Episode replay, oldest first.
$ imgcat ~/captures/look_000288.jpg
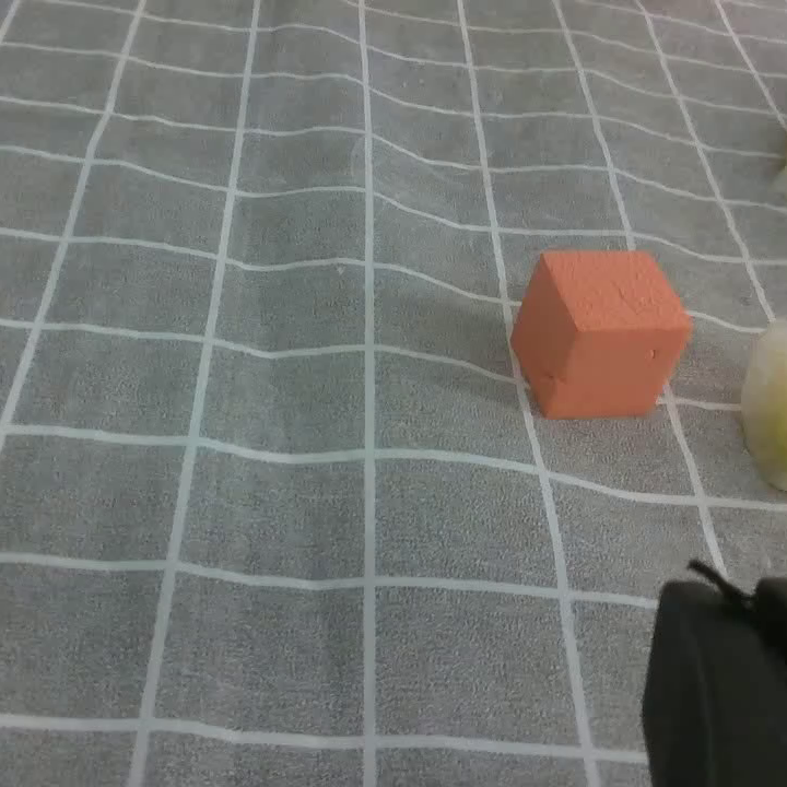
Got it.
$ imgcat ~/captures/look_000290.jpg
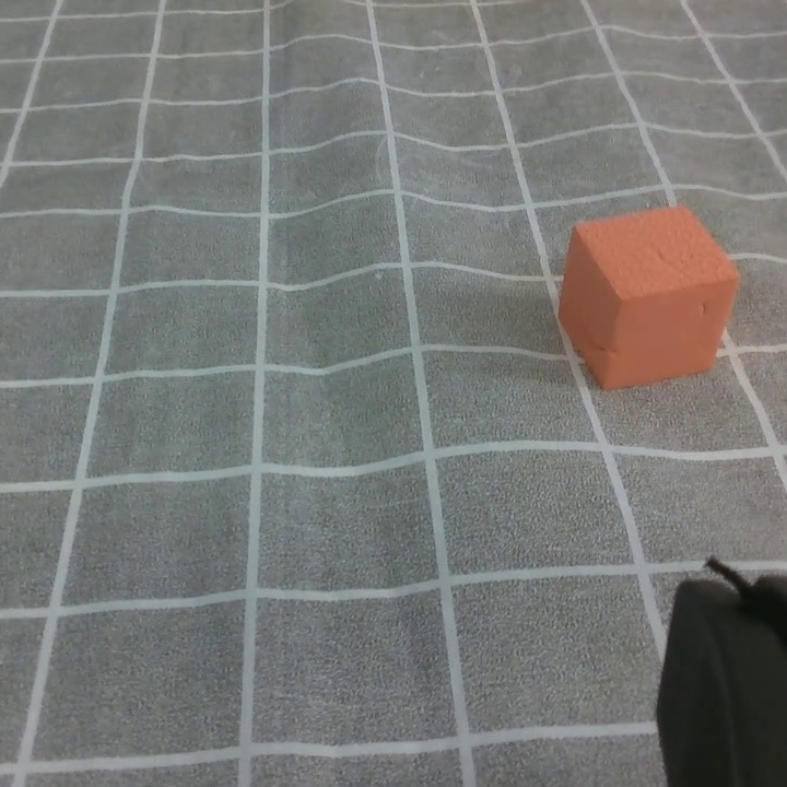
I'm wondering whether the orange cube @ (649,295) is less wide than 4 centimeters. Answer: no
